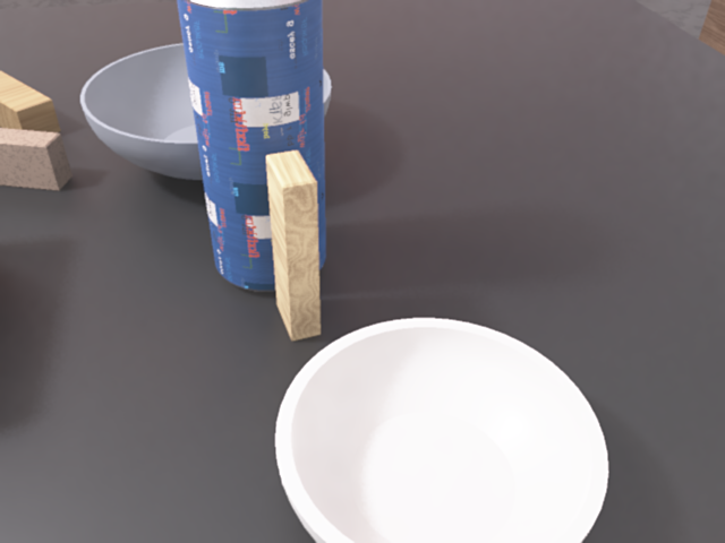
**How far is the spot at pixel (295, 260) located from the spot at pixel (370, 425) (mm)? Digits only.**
69

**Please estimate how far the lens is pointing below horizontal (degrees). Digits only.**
39

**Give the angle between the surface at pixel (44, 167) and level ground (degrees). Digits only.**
90

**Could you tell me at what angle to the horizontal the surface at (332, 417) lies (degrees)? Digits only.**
44

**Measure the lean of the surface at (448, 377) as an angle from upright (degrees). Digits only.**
46

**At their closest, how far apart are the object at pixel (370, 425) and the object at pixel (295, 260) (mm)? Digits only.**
31

